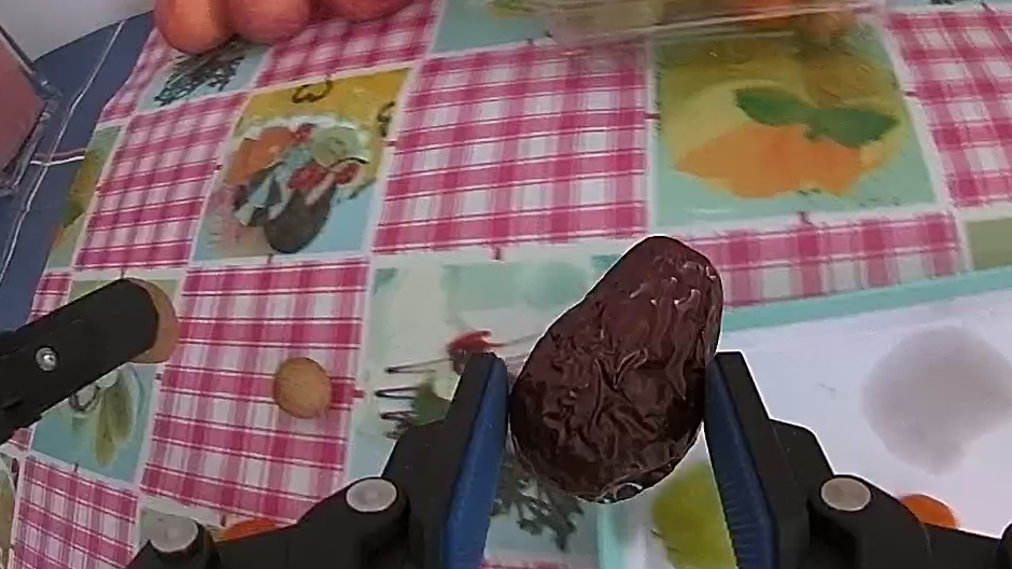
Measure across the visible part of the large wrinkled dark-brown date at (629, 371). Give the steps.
Physical span ~ 5.3 cm
Opposite edges: (548, 484), (710, 262)
Span in pixels = sqrt((710 - 548)**2 + (484 - 262)**2) = 275 px
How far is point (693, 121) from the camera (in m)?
0.282
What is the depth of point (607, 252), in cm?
25.8
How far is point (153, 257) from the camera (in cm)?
31.3
